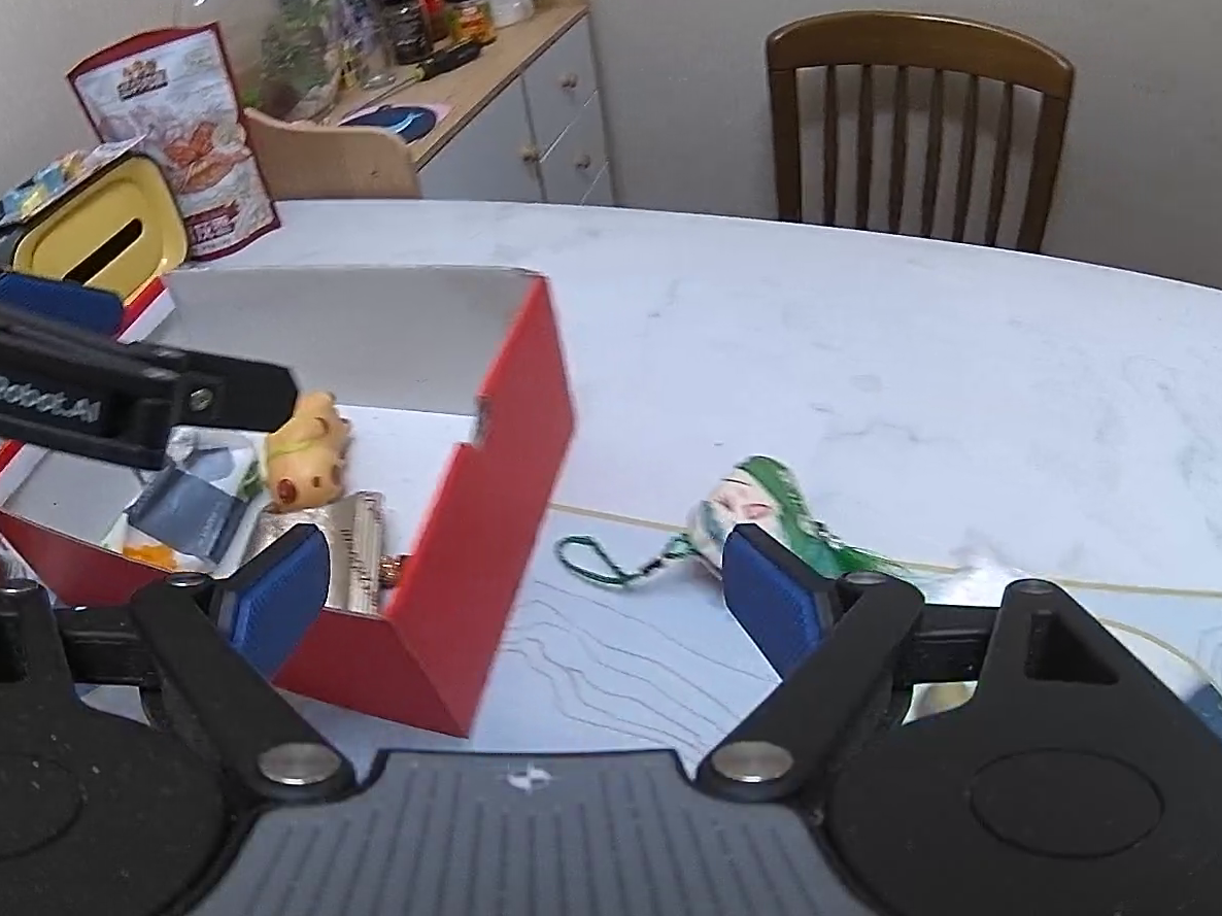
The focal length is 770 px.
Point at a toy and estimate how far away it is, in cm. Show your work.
Location: (308, 448)
Edges: (265, 452), (344, 452)
Span in the image = 344 - 265 = 79 px
True span ≈ 4.6 cm
Distance from the camera = focal length · true span / span in the image = 770 · 4.6 / 79 = 44.8 cm
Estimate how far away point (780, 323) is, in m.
0.49
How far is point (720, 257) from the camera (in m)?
0.57
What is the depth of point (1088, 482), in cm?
34.1
